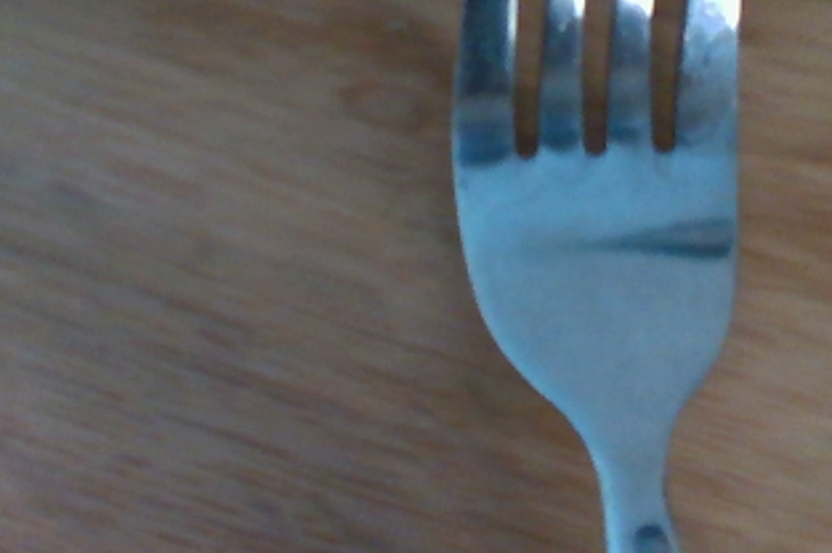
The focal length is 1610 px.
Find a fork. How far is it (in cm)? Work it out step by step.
Pixel: (602, 261)
Opposite edges: (467, 257), (735, 261)
Apparent size = √((735 - 467)² + (261 - 257)²) = 268 px
True size ≈ 2.7 cm
Distance from the camera = focal length × true size / apparent size = 1610 × 2.7 / 268 = 16.2 cm
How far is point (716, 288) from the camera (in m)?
0.160
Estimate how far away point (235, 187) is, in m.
0.165
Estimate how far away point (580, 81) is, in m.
0.163
